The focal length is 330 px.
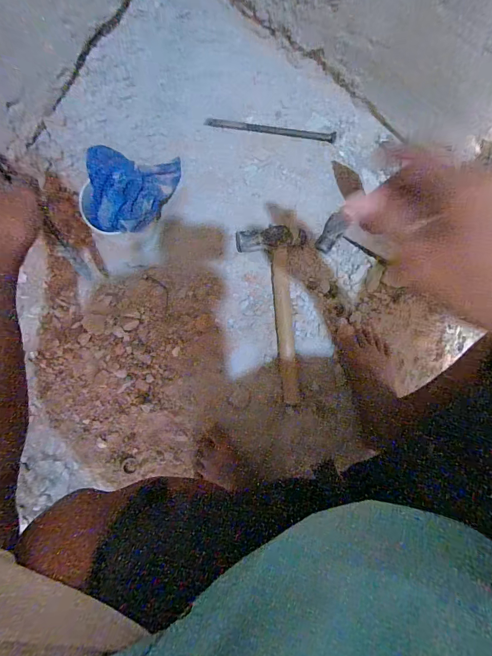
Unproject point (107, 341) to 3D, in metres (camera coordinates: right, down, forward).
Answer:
(-0.239, 0.023, 0.572)

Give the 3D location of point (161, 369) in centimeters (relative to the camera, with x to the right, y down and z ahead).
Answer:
(-14.8, 7.2, 58.2)

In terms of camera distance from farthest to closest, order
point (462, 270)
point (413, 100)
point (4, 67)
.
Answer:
point (462, 270) → point (413, 100) → point (4, 67)

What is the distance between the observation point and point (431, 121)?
0.535m

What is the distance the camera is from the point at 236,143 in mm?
609

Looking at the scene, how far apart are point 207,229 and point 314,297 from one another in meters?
0.229

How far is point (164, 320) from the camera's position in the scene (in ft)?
1.901

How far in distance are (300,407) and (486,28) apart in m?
0.560

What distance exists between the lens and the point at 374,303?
59.6cm

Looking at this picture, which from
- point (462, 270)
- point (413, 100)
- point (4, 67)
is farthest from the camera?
point (462, 270)

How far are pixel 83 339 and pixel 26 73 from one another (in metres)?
0.410

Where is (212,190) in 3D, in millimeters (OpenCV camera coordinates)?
(-61, -250, 602)

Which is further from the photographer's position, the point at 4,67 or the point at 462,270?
the point at 462,270

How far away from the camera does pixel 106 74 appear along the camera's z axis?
22.54 inches

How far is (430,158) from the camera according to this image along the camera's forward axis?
580 mm

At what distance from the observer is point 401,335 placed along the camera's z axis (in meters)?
0.606

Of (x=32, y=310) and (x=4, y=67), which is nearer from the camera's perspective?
(x=4, y=67)

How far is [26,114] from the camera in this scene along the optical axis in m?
0.516

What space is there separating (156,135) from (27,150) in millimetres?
213

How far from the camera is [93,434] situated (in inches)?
22.66

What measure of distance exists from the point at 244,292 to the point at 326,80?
40.0 centimetres

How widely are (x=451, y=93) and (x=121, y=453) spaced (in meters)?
0.763
